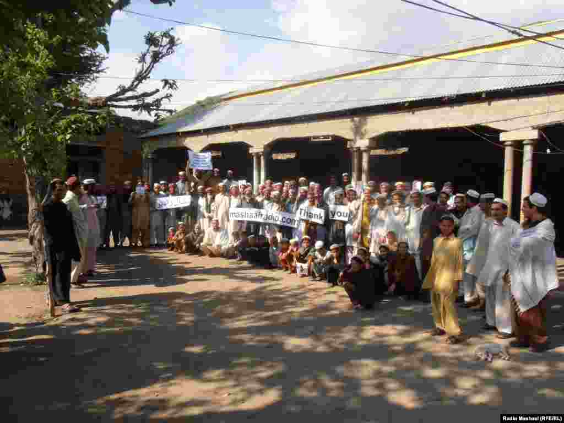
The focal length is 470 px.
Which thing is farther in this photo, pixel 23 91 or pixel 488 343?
pixel 23 91

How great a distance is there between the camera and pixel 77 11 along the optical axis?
166 inches

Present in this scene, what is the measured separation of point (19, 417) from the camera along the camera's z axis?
3621 millimetres

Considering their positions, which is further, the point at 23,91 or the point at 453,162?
the point at 453,162

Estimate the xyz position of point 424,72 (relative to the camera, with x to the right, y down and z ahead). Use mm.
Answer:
(3763, -3647, 12430)

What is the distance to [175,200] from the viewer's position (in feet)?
39.3

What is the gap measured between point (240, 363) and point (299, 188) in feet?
18.6

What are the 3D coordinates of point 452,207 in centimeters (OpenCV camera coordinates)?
(271, -7, 750)

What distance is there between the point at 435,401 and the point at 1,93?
6.45 m

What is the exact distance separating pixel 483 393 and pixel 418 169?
11947mm

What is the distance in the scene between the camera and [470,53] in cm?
1212

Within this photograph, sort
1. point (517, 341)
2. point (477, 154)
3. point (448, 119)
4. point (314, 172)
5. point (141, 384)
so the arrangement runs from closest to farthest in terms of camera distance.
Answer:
1. point (141, 384)
2. point (517, 341)
3. point (448, 119)
4. point (477, 154)
5. point (314, 172)

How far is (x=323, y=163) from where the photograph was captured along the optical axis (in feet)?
58.7

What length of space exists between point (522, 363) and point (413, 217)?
3.38m

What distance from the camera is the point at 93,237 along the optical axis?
27.4 ft

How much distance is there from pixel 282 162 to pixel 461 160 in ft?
24.4

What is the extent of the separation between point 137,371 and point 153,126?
61.1ft

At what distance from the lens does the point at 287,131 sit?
44.7 feet

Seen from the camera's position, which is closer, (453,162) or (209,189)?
(209,189)

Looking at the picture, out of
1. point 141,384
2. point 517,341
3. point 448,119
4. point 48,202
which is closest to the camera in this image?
point 141,384

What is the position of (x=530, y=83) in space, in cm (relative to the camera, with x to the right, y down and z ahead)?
(460, -236, 873)

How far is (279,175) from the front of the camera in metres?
19.5

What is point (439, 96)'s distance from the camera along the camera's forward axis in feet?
32.8
